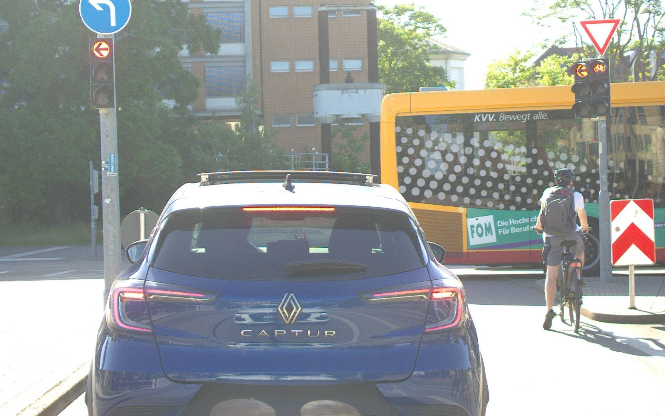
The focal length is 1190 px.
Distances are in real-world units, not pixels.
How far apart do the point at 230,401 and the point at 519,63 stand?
7549 cm

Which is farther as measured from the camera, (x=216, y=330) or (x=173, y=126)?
(x=173, y=126)

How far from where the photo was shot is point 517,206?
62.3 feet

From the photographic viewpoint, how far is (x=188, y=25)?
196 feet

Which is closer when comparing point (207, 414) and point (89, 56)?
point (207, 414)

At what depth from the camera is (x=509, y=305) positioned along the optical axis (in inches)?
605

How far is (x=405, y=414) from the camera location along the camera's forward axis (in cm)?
486

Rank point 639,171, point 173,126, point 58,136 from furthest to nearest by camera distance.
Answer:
point 173,126, point 58,136, point 639,171

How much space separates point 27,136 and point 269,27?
31.7 meters

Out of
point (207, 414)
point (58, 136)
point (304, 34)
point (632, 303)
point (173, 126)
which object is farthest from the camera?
point (304, 34)

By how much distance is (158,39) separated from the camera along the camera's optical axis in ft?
181

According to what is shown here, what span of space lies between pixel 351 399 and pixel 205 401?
59 centimetres

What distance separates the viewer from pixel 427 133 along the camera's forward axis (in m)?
22.1

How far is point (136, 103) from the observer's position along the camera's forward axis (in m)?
52.9

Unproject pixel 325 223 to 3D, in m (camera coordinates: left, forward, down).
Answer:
(0.02, 5.27, 0.09)

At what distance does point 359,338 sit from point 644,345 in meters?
7.43

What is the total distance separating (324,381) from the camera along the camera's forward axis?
4835 mm

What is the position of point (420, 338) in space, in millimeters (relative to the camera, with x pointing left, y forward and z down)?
(-376, 4936, 554)

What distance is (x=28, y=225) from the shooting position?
5773 cm

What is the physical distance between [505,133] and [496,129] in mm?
299

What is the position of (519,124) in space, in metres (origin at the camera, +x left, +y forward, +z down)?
(-3.06, 19.24, -1.27)

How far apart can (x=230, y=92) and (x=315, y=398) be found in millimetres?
75543

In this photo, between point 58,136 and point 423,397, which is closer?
point 423,397
